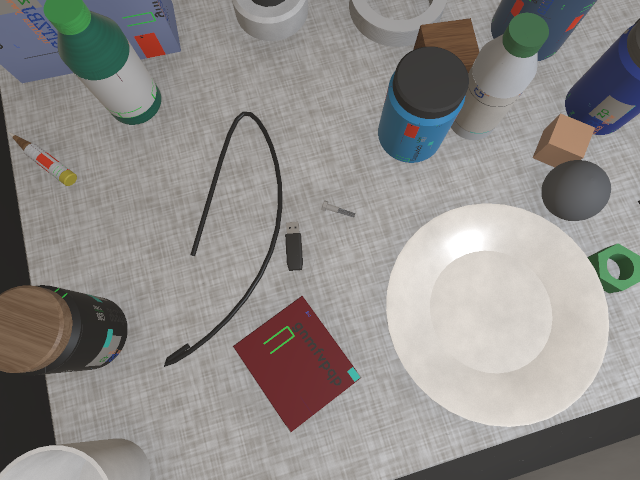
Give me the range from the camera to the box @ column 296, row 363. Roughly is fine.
I'd estimate 15 inches.
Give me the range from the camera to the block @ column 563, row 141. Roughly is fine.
I'd estimate 17 inches.
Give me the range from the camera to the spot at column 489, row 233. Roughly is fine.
I'd estimate 17 inches.
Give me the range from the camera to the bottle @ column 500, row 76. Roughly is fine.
I'd estimate 14 inches.
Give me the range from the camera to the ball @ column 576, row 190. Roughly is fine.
I'd estimate 16 inches.
